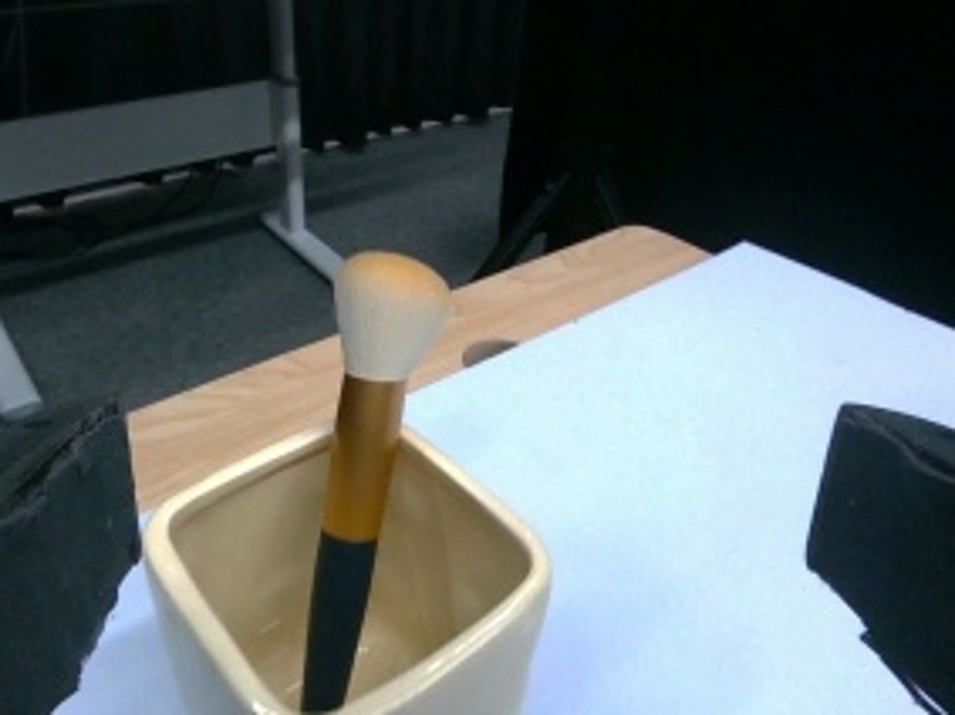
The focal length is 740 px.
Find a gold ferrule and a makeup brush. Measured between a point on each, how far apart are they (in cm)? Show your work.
Gold ferrule: pixel (372, 399), depth ≈ 19.8 cm
Makeup brush: pixel (393, 295), depth ≈ 19.2 cm
Gap across the image ≈ 2.8 cm
Depth gap = 19.8 − 19.2 = 0.6 cm
Straight-line distance = √(gap across the image² + depth gap²) = √(2.8² + 0.6²) = 2.9 cm
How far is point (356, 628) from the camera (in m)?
0.229
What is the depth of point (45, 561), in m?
0.073
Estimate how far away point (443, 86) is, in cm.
247.4
